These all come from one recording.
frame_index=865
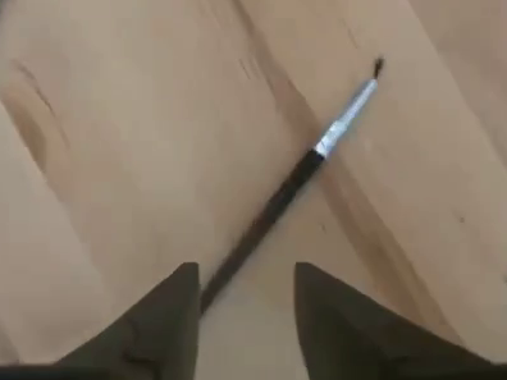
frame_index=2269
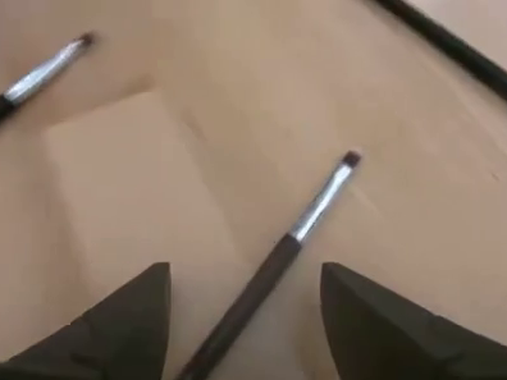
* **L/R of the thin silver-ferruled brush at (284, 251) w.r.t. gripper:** right
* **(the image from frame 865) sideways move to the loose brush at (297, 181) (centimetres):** 1.9 to the right
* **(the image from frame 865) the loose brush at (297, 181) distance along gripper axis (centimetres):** 4.1
